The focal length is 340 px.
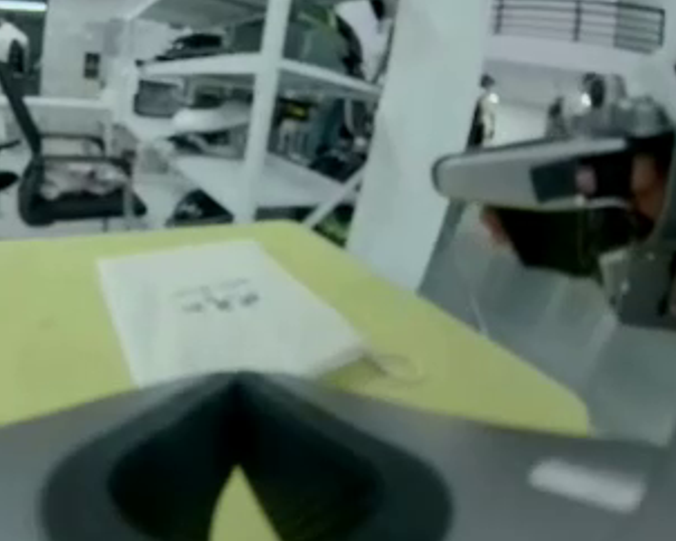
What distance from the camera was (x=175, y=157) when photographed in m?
1.197

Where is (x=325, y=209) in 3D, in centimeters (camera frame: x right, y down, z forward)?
(-3.8, -20.9, 115.5)

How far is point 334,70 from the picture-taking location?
40.71 inches

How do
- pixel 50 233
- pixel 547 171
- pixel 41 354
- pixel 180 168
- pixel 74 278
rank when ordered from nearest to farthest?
pixel 547 171 → pixel 41 354 → pixel 74 278 → pixel 180 168 → pixel 50 233

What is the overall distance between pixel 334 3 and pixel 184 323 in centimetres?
153.6

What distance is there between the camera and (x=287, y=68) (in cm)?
78.7

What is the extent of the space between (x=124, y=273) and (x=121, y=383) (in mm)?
169

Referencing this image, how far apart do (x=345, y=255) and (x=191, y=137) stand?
1016 mm

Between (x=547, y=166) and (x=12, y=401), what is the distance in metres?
0.392

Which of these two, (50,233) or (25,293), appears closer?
(25,293)

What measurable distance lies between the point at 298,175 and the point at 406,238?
53.5 cm

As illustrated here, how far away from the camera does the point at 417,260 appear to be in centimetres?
128.7

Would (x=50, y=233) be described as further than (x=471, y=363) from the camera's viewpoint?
Yes

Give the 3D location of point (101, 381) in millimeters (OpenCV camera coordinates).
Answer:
(-196, 107, 244)

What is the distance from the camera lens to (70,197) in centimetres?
99.0

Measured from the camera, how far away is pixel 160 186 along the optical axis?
80.26 inches

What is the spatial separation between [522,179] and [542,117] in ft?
21.521

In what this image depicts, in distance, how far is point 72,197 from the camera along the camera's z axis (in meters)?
0.997

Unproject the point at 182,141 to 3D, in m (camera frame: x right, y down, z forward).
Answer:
(-0.640, -0.540, 1.236)

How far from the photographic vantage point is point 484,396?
38.4 cm

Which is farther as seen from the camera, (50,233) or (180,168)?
(50,233)

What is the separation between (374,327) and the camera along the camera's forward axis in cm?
45.1

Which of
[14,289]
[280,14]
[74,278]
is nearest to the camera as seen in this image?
[14,289]
